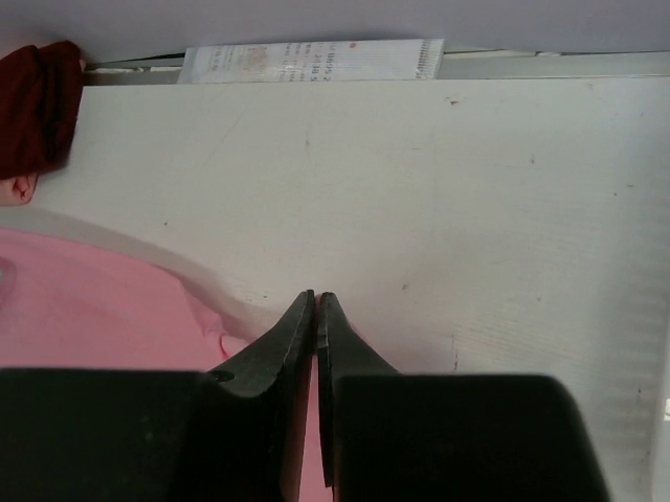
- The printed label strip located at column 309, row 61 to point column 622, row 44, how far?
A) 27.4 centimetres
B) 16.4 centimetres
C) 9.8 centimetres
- A
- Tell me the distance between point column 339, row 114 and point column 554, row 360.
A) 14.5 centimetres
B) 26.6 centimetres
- B
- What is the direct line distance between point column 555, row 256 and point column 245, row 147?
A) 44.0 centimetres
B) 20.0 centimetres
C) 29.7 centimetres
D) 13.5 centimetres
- C
